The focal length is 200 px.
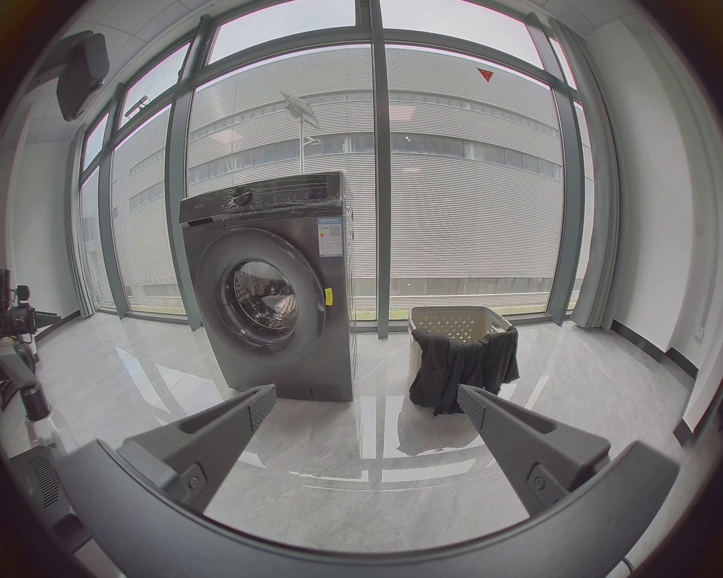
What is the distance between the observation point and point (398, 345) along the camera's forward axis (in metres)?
1.132

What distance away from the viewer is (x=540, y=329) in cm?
113.3

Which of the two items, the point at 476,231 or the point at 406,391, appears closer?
the point at 406,391

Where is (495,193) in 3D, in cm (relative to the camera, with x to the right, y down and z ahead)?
(86.7, -62.0, 103.4)

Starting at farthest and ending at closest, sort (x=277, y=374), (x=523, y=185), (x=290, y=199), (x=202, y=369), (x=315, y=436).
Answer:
(x=523, y=185), (x=202, y=369), (x=277, y=374), (x=315, y=436), (x=290, y=199)

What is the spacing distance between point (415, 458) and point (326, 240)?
2.402 feet

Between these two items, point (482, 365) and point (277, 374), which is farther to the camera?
point (277, 374)

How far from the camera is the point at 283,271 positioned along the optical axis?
0.535m

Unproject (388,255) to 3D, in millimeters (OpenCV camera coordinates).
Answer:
(145, -180, 1035)

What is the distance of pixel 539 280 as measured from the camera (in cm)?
121.1

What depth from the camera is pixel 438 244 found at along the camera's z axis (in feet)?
3.790

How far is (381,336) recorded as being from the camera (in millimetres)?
1202

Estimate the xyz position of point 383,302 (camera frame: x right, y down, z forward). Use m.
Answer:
(0.126, 0.077, 1.120)

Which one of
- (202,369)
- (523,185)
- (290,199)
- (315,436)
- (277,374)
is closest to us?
(290,199)

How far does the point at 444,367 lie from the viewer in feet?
1.813

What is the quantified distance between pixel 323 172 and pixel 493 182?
115.1 cm

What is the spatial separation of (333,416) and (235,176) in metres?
1.477

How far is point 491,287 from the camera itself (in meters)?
1.238

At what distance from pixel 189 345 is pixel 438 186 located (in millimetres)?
1939

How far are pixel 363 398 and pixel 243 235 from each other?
75.1 centimetres

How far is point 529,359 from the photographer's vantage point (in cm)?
86.5

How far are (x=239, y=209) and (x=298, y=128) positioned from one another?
0.876 m
